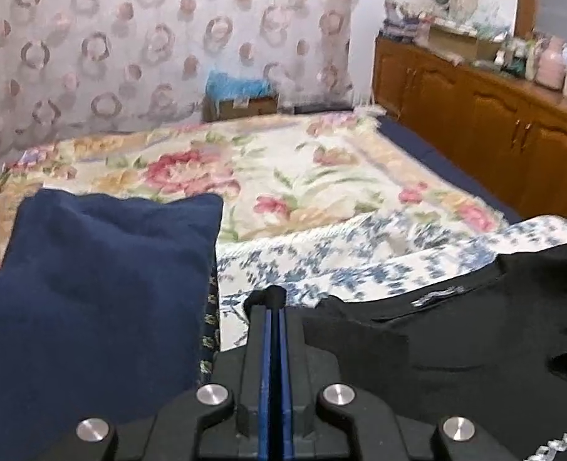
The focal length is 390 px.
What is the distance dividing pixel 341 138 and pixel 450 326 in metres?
1.073

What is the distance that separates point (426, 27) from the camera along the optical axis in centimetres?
165.0

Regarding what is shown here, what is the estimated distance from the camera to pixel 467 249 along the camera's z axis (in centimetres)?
38.8

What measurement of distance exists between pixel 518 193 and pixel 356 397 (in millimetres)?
1628

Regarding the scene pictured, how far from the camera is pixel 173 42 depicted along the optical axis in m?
1.682

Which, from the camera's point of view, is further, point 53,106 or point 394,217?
point 53,106

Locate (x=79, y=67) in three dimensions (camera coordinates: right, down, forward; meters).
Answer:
(-0.988, -0.783, 1.557)

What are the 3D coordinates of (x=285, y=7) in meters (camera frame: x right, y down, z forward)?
(0.015, -1.148, 1.761)

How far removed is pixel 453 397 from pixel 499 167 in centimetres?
150.7

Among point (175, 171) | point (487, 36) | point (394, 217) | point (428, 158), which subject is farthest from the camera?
point (487, 36)

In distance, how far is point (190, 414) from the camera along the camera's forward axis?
0.229 feet

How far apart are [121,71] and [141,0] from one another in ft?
1.207

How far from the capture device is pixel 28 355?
0.510 feet

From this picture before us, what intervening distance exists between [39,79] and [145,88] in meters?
0.555

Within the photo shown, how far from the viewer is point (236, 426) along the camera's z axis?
7.2cm

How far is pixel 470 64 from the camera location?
149.2 centimetres

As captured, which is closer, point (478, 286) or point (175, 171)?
point (478, 286)

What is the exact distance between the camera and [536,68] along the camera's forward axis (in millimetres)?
1382

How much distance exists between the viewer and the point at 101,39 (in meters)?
1.531

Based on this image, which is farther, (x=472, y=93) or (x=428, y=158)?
(x=472, y=93)

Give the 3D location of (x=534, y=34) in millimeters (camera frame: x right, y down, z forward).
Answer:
(1289, -980, 1471)

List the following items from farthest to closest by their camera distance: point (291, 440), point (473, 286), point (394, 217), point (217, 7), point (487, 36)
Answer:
point (217, 7) > point (487, 36) > point (394, 217) > point (473, 286) > point (291, 440)

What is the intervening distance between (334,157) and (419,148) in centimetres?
33.2
